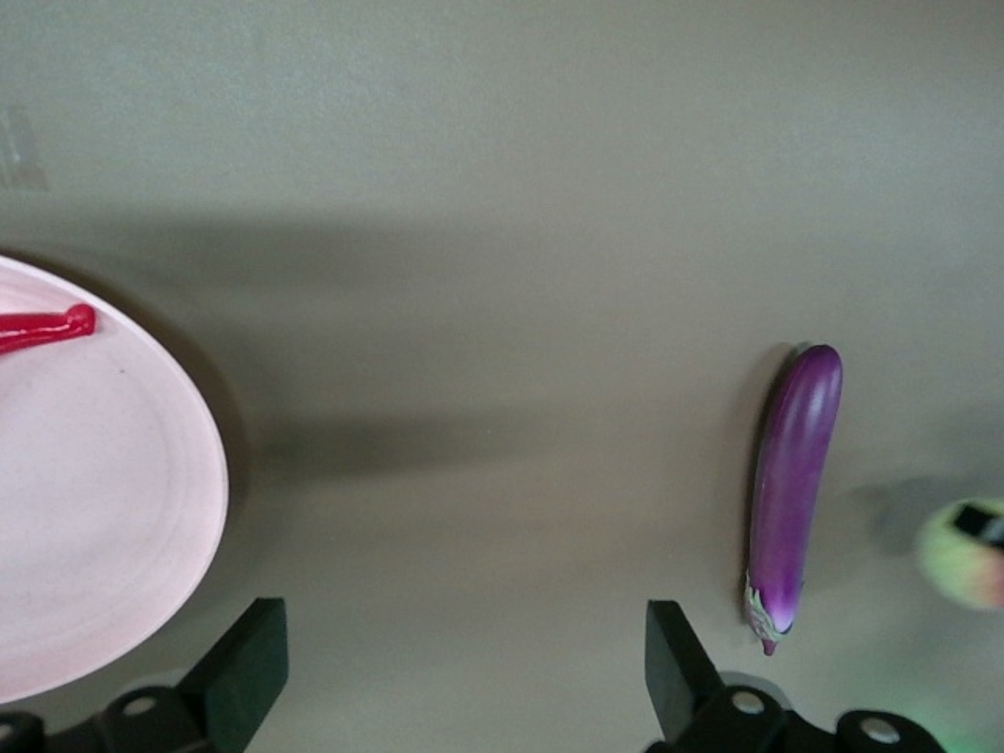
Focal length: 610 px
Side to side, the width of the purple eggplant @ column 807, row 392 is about 4.1 cm.
